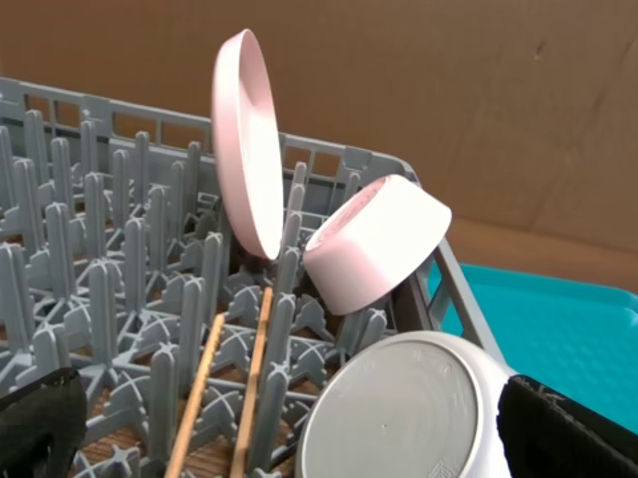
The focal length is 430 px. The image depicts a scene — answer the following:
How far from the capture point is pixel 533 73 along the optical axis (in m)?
0.54

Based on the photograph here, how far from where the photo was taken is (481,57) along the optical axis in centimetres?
53.0

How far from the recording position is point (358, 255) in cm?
28.4

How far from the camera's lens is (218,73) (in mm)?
278

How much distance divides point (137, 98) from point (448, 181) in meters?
0.45

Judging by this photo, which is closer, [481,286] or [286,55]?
[481,286]

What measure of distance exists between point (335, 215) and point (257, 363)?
0.13 m

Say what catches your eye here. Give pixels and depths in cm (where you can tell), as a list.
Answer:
- chopsticks [254,372]: 27.8 cm
- plate [243,140]

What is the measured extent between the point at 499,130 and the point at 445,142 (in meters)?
0.07

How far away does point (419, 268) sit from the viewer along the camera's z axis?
34.3 centimetres

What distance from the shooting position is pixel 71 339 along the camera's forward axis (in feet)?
0.89

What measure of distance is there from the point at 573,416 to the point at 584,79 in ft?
1.92

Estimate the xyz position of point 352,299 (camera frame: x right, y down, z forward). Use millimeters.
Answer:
(22, 41, 292)

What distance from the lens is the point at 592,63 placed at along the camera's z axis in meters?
0.53

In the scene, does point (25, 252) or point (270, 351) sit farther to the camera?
point (25, 252)

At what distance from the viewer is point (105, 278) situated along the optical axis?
22.8 cm

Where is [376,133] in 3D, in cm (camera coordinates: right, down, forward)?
(7.6, -14.1, 58.3)

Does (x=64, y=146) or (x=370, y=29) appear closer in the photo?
(x=64, y=146)
